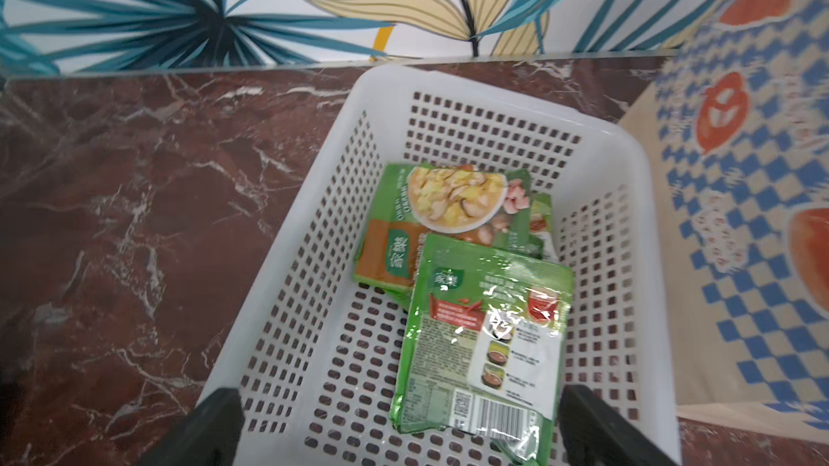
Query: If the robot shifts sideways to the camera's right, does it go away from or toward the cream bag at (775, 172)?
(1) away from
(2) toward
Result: (2) toward
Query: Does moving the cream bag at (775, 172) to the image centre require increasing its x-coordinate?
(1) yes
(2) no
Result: (2) no
